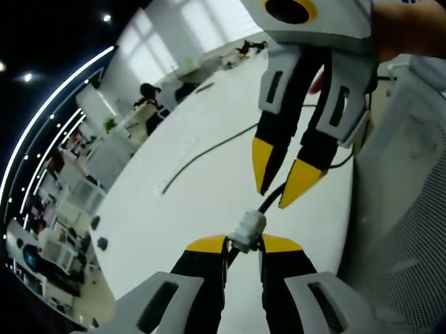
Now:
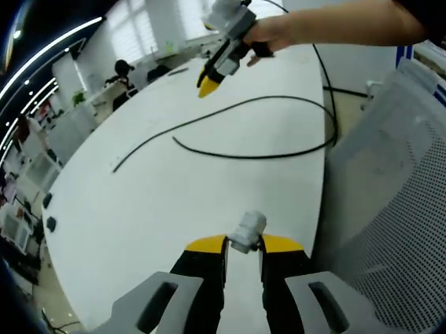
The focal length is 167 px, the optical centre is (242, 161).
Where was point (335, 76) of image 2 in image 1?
hidden
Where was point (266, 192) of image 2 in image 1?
[304, 197]
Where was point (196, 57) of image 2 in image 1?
[218, 70]
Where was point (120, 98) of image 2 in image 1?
[153, 119]
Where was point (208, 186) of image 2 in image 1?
[253, 198]
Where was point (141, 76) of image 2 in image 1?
[169, 96]
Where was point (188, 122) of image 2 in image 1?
[226, 139]
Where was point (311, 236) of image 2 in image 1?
[345, 234]
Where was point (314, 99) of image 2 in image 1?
hidden
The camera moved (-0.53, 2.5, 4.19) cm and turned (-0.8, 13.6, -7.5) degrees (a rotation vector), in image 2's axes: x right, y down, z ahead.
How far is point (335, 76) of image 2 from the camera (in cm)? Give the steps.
In image 1: hidden, so can't triangulate
Depth ≈ 178.7 cm
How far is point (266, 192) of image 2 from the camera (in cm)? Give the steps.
In image 1: (304, 197)
Lens distortion: too large to triangulate
Depth ≈ 29.3 cm
